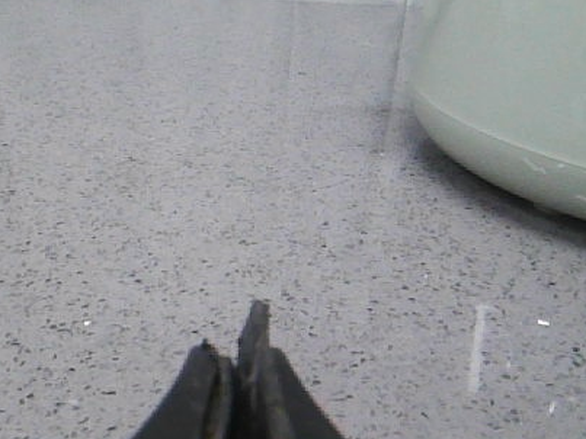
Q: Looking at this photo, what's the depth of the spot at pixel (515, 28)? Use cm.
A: 30.0 centimetres.
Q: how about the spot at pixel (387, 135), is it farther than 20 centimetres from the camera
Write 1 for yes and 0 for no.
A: 1
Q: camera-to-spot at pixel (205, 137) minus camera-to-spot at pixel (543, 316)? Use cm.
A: 13.2 centimetres.
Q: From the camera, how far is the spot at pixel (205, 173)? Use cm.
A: 35.1 centimetres.
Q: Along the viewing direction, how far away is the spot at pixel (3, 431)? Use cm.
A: 19.0 centimetres.
